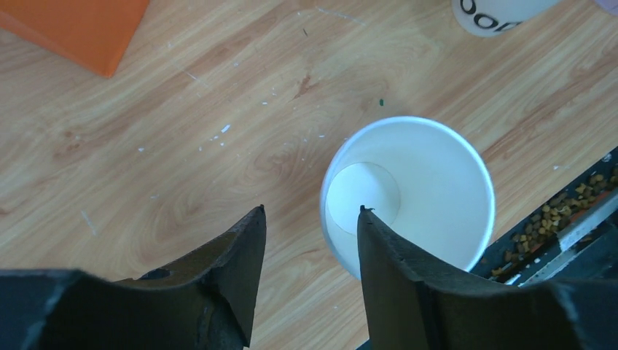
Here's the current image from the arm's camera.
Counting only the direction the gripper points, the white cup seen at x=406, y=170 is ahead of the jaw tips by 2.1 in.
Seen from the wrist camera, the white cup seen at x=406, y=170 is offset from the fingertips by 2.4 in right.
